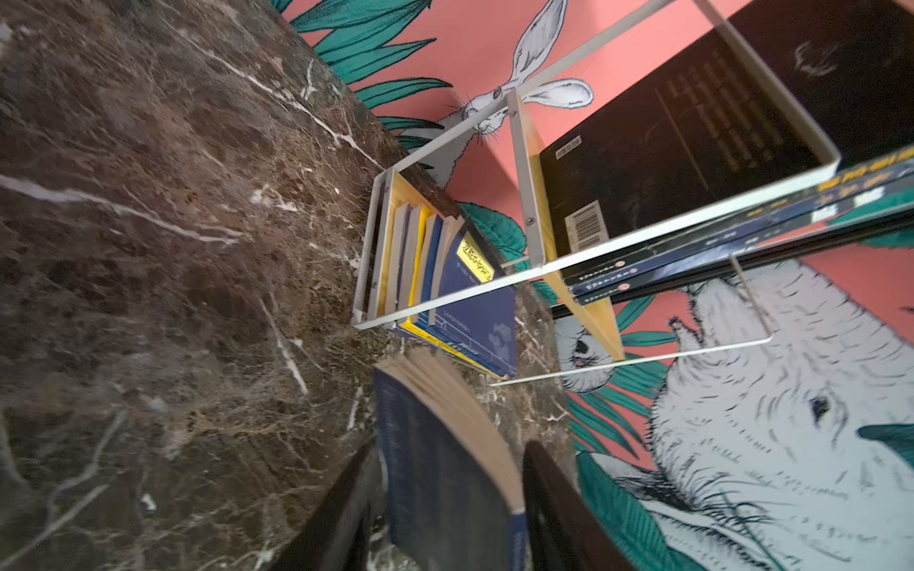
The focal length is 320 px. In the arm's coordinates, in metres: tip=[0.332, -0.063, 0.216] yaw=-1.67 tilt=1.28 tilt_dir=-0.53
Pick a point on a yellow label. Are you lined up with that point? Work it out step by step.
Yellow label: pixel (468, 252)
Going straight down, the gripper lands at: (168, 486)
Gap right in the image ≈ 0.179 m
Gap up in the image ≈ 0.227 m
Image right, in the arm's axes = (cos(yaw), sin(yaw)) = (cos(-1.67), sin(-1.67)) = (-0.099, -0.995)
Image up, in the arm's axes = (-sin(yaw), cos(yaw)) = (0.995, -0.099)
Move = gap right × image right + gap up × image up = 0.179 × (-0.099, -0.995) + 0.227 × (0.995, -0.099) = (0.208, -0.201) m
Target = tip + move = (0.332, -0.063) + (0.208, -0.201) = (0.540, -0.264) m
Distance to move = √(0.208² + (-0.201)²) = 0.289 m
Lined up (within 0.02 m)? 0.289 ≥ 0.02, so no
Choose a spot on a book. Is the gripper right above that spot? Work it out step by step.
Book: pixel (693, 143)
Going straight down, the gripper lands at: (168, 486)
Gap right in the image ≈ 0.124 m
Gap up in the image ≈ 0.181 m
Image right, in the arm's axes = (cos(yaw), sin(yaw)) = (cos(-1.67), sin(-1.67)) = (-0.099, -0.995)
Image up, in the arm's axes = (-sin(yaw), cos(yaw)) = (0.995, -0.099)
Move = gap right × image right + gap up × image up = 0.124 × (-0.099, -0.995) + 0.181 × (0.995, -0.099) = (0.168, -0.141) m
Target = tip + move = (0.332, -0.063) + (0.168, -0.141) = (0.500, -0.204) m
Distance to move = √(0.168² + (-0.141)²) = 0.219 m
Lined up (within 0.02 m)? 0.219 ≥ 0.02, so no
